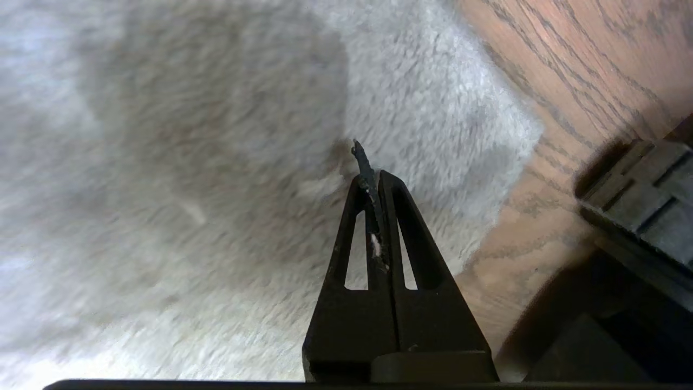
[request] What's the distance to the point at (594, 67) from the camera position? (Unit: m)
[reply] 0.203 m
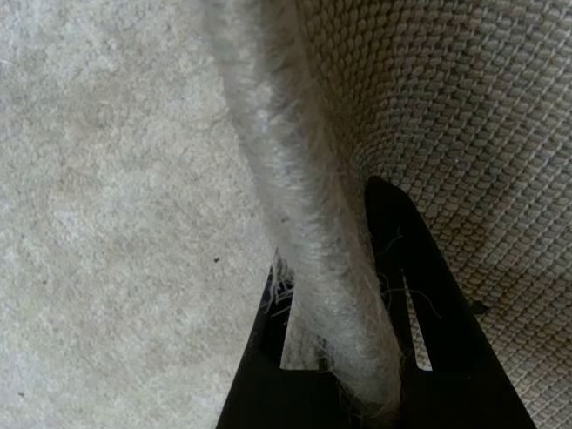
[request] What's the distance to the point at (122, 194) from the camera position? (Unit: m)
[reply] 0.249 m
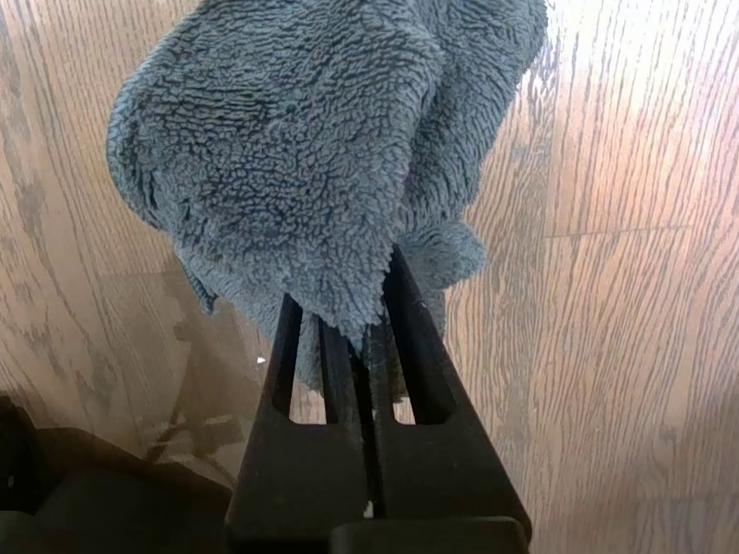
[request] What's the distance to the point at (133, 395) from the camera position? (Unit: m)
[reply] 0.511 m
